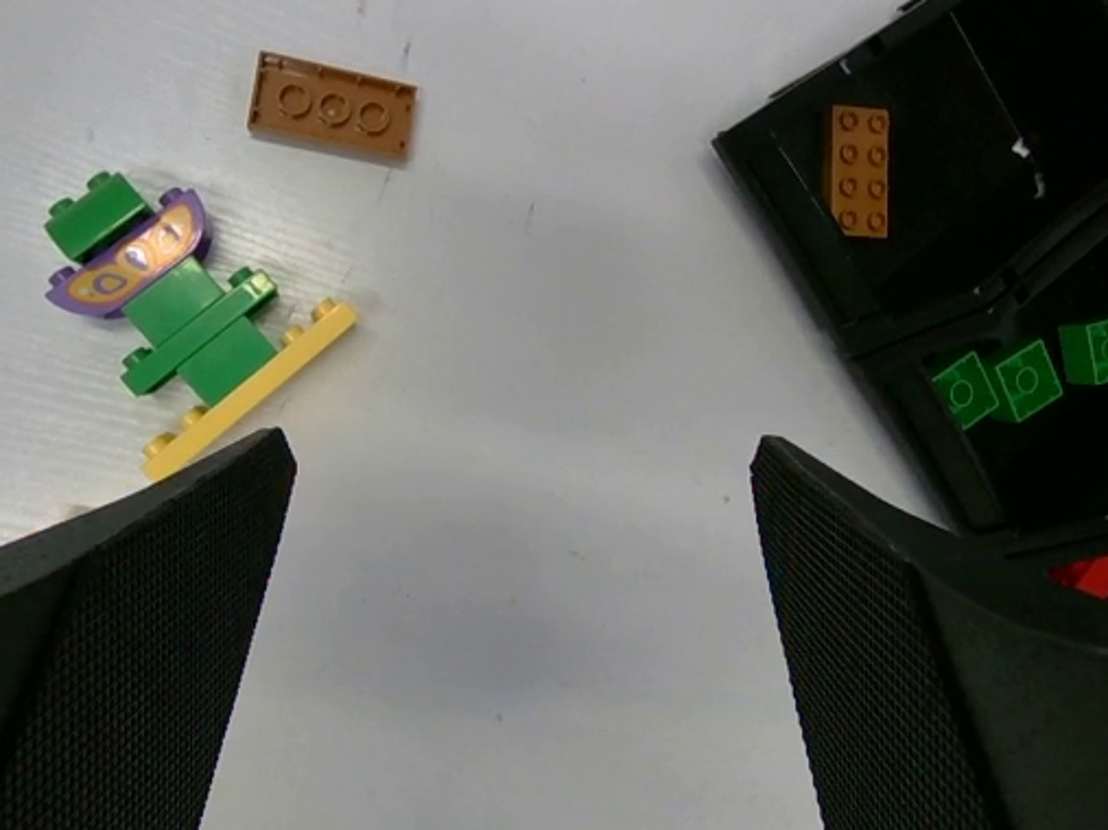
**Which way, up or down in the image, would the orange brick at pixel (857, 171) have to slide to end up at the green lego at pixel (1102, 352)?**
down

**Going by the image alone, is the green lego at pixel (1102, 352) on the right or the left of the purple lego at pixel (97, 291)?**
right

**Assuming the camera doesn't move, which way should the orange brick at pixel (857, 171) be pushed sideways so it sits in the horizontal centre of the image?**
left

